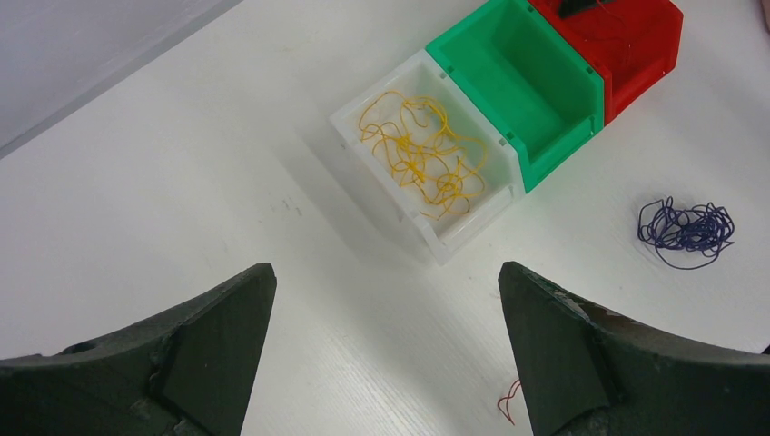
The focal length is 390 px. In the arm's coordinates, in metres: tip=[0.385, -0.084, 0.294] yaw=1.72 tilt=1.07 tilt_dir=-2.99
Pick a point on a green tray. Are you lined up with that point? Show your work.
Green tray: pixel (519, 72)
Spot straight below the gripper: (391, 286)
Offset right in the image ≈ 0.157 m
Offset up in the image ≈ 0.253 m
Image right, in the arm's axes = (cos(yaw), sin(yaw)) = (cos(1.72), sin(1.72)) = (-0.149, 0.989)
Image up, in the arm's axes = (-sin(yaw), cos(yaw)) = (-0.989, -0.149)
Move = offset right × image right + offset up × image up = 0.157 × (-0.149, 0.989) + 0.253 × (-0.989, -0.149) = (-0.274, 0.118) m
New position = tip + move = (0.385, -0.084) + (-0.274, 0.118) = (0.111, 0.034) m
Length of the move = √((-0.274)² + 0.118²) = 0.298 m
Lined up (within 0.02 m)? 0.298 ≥ 0.02, so no
